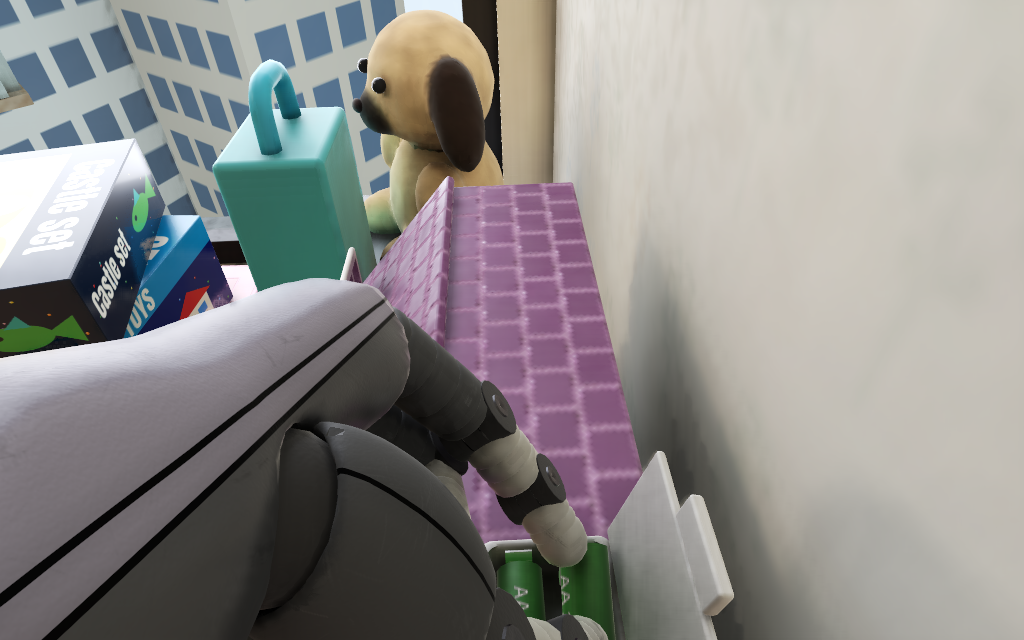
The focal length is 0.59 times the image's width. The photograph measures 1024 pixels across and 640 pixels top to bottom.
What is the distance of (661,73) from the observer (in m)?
0.351

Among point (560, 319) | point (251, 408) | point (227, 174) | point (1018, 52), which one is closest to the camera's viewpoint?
point (251, 408)

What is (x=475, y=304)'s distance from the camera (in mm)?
304

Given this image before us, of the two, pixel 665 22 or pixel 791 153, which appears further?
pixel 665 22

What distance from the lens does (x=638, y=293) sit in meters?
0.436

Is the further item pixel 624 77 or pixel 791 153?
pixel 624 77

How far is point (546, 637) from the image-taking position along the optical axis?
0.115m

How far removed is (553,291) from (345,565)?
0.245 metres

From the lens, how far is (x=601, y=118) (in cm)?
55.2

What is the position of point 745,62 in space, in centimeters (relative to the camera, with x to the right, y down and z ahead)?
(8.9, -9.8, 23.4)

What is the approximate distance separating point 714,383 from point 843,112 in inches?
5.70

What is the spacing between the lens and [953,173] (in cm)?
13.0

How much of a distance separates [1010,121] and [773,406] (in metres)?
0.128

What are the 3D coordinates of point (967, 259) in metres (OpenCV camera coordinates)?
(0.095, -0.013, 0.128)

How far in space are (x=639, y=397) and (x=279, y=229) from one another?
1.216 ft

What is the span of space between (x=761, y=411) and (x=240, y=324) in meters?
0.203

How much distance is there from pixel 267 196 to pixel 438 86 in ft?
0.643

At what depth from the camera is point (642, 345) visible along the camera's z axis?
431mm

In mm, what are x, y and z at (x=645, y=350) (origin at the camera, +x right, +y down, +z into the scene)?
(92, 21, 422)

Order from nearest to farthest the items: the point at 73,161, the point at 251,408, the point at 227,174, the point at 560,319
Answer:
the point at 251,408 → the point at 560,319 → the point at 227,174 → the point at 73,161

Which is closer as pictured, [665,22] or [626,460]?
[626,460]

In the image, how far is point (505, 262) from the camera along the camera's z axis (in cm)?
33.0

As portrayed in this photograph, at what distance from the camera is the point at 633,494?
17.0cm
